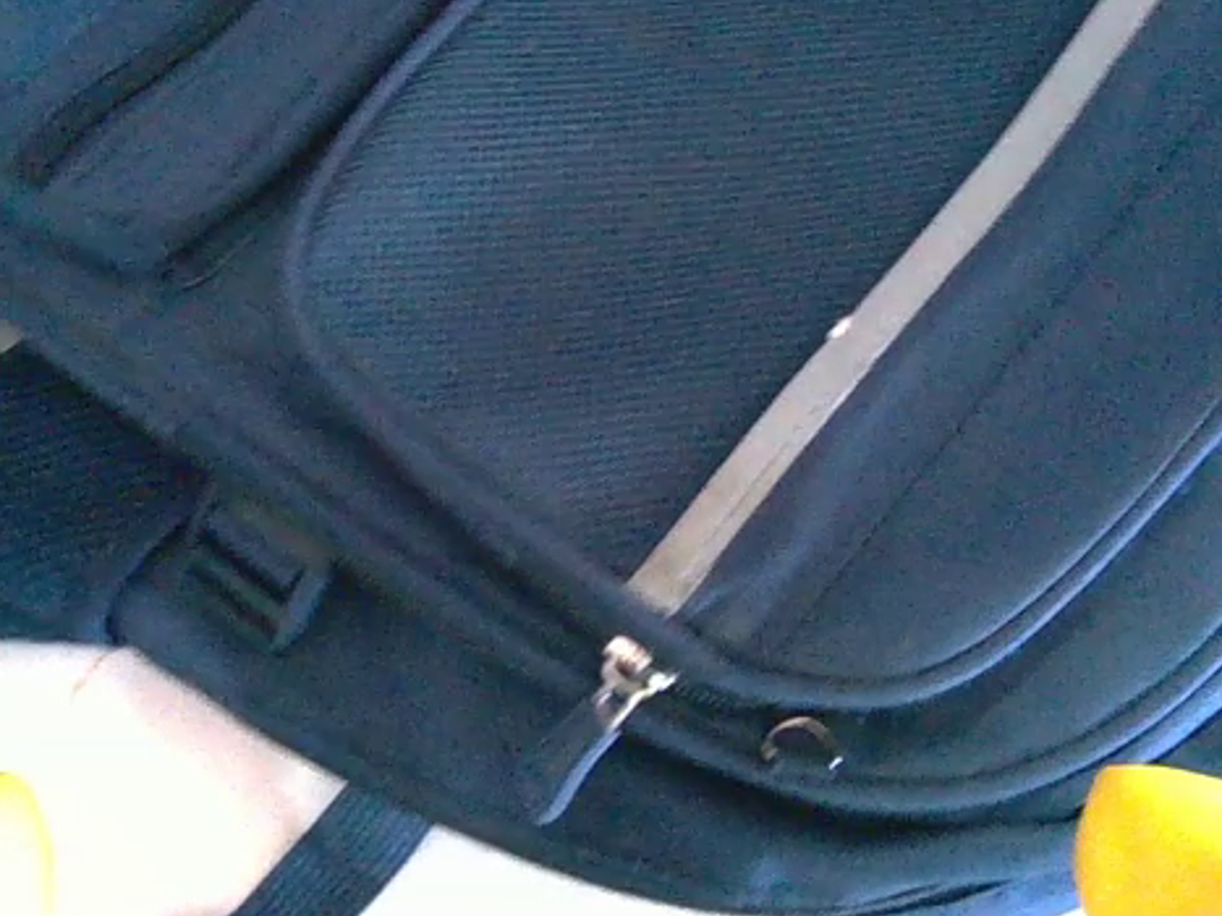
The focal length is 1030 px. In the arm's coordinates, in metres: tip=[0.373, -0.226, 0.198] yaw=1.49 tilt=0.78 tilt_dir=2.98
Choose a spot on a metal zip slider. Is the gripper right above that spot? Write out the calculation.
Metal zip slider: pixel (561, 760)
Where the gripper would land: (518, 809)
Error right in the image ~ 0.007 m
Error up in the image ~ 0.009 m
Image right, in the arm's axes = (cos(yaw), sin(yaw)) = (cos(1.49), sin(1.49)) = (0.081, 0.997)
Image up, in the arm's axes = (-sin(yaw), cos(yaw)) = (-0.997, 0.081)
Move = error right * image right + error up * image up = 0.007 * (0.081, 0.997) + 0.009 * (-0.997, 0.081) = (-0.008, 0.008) m
Target = tip + move = (0.373, -0.226) + (-0.008, 0.008) = (0.365, -0.218) m
Distance to move = sqrt((-0.008)**2 + 0.008**2) = 0.011 m
Lined up (within 0.02 m)? 0.011 < 0.02, so yes
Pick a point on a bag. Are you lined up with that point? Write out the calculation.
Bag: pixel (778, 338)
Where the gripper would land: (518, 809)
Error right in the image ~ 0.044 m
Error up in the image ~ 0.078 m
Image right, in the arm's axes = (cos(yaw), sin(yaw)) = (cos(1.49), sin(1.49)) = (0.081, 0.997)
Image up, in the arm's axes = (-sin(yaw), cos(yaw)) = (-0.997, 0.081)
Move = error right * image right + error up * image up = 0.044 * (0.081, 0.997) + 0.078 * (-0.997, 0.081) = (-0.074, 0.050) m
Target = tip + move = (0.373, -0.226) + (-0.074, 0.050) = (0.299, -0.176) m
Distance to move = sqrt((-0.074)**2 + 0.050**2) = 0.089 m
Lined up (within 0.02 m)? 0.089 >= 0.02, so no
